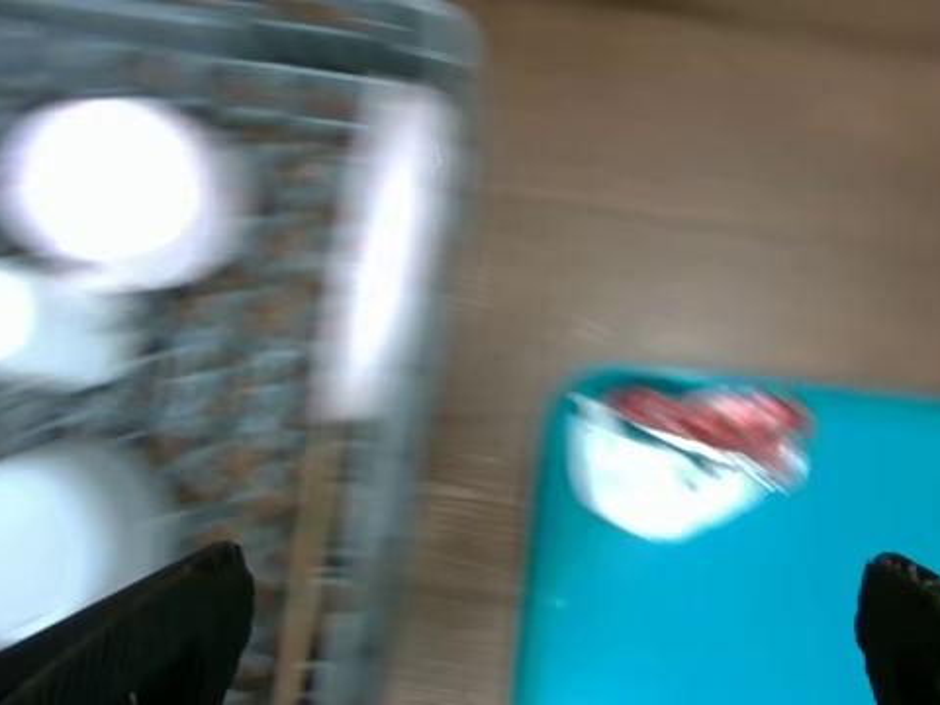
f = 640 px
The depth of the white cup at (28,329) is 34.1 centimeters.
Lining my fingers up with the white cup at (28,329) takes a sideways move of 28.7 centimeters to the left.
